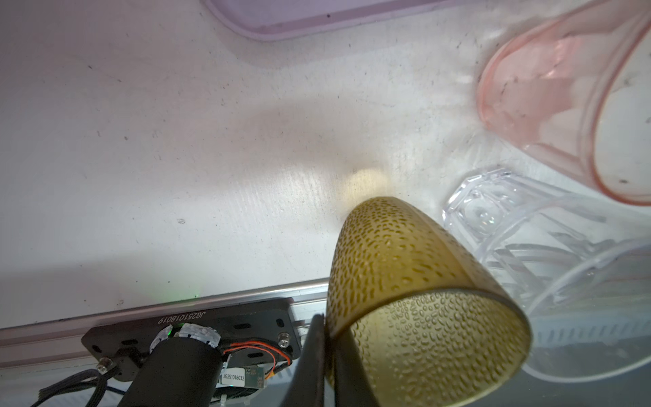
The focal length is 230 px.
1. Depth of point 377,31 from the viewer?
0.125 metres
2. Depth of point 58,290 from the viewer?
0.200 metres
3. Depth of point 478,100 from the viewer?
0.139 metres
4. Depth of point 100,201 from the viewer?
0.166 metres
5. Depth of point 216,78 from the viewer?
0.134 metres
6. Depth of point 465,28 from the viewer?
0.126 metres
